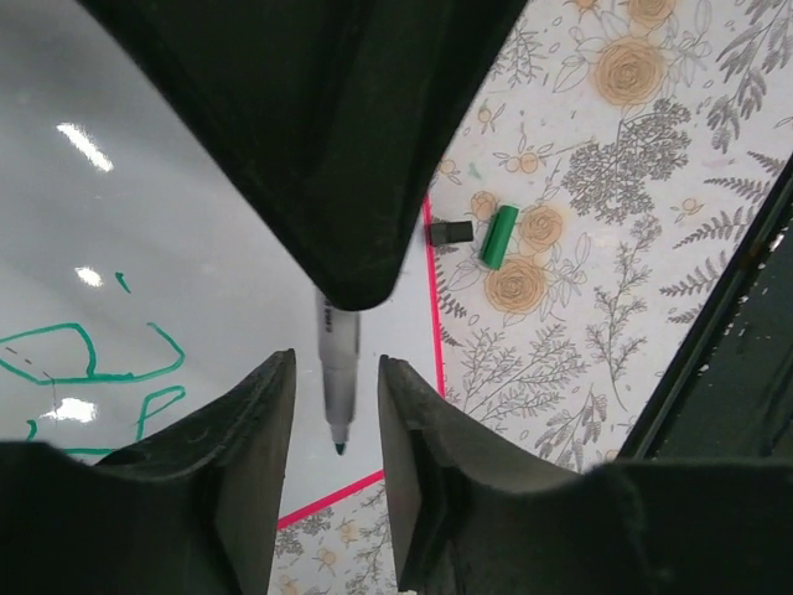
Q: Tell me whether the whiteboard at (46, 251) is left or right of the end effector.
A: Left.
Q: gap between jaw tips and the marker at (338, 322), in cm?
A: 3.8 centimetres.
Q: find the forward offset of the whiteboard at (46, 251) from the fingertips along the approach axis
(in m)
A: 0.067 metres.
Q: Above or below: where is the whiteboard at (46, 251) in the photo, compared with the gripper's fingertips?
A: Above.
